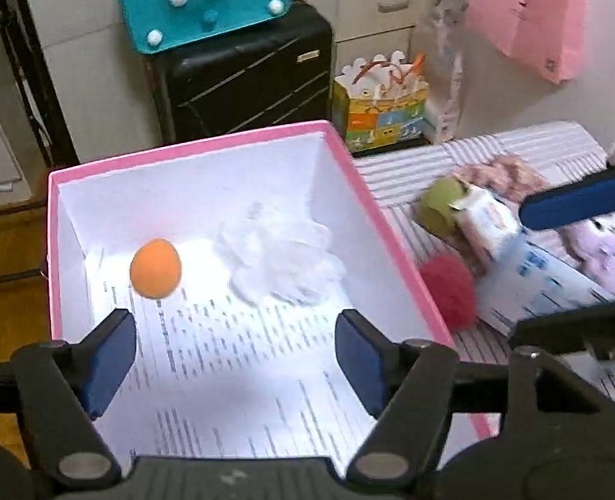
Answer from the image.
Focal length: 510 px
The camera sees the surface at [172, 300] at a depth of 37.4 cm.
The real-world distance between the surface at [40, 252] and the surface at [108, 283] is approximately 89.5 cm.
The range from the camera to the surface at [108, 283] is 37.4 cm.
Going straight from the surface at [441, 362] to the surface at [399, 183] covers 38.4 cm.
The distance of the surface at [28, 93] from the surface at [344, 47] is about 82.5 cm.
